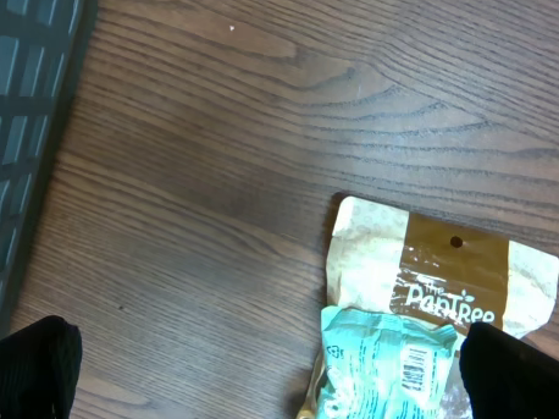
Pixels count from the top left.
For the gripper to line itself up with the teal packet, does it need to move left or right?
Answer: right
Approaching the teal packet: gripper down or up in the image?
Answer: down
